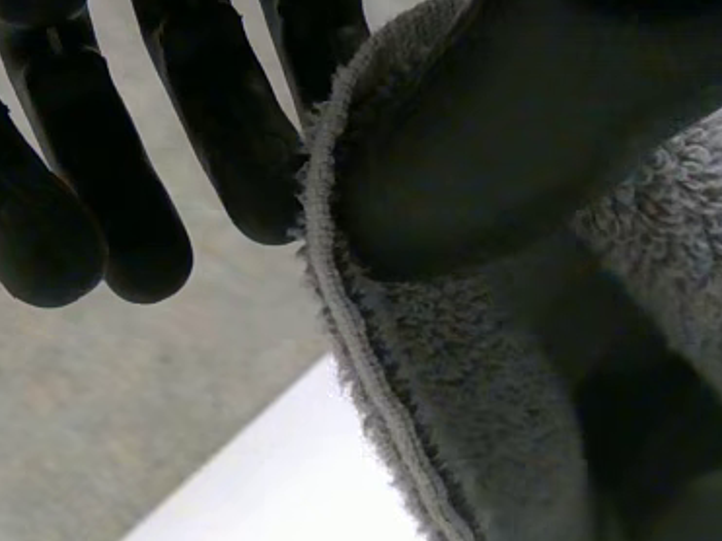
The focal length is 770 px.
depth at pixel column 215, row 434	70 cm
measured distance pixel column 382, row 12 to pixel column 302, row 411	39 cm
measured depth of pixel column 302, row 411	66 cm
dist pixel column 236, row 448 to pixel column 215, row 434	3 cm
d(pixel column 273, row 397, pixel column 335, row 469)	17 cm
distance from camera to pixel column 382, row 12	75 cm
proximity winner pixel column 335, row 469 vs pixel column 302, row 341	Pixel column 335, row 469
